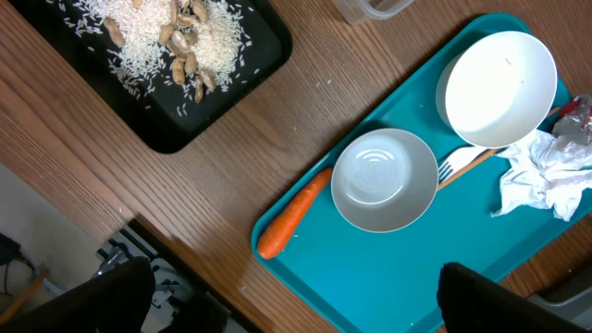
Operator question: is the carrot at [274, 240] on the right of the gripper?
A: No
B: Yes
A
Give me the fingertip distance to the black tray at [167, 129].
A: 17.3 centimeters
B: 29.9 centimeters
B
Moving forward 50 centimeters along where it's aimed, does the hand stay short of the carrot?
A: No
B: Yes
A
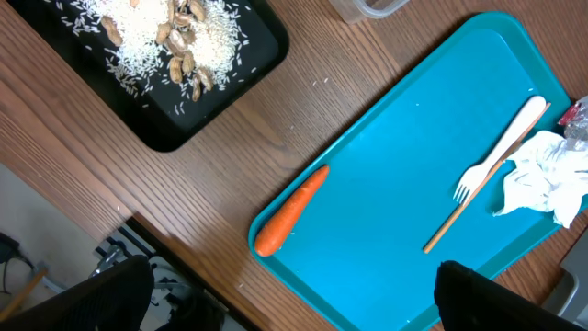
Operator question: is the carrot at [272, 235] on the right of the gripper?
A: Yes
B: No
B
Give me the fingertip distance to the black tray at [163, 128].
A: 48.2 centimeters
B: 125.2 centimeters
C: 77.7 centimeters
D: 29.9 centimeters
D
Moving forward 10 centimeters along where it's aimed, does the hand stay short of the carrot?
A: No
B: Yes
B
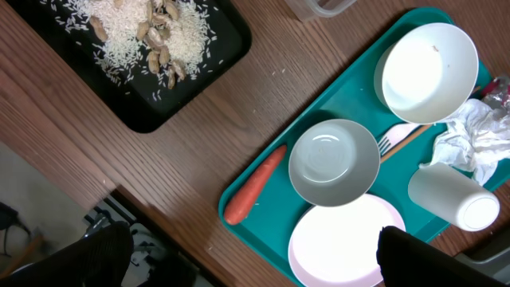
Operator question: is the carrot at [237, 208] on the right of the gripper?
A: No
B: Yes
A
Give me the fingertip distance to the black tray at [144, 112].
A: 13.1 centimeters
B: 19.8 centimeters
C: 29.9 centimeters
C
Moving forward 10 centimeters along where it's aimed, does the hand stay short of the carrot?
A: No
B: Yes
B
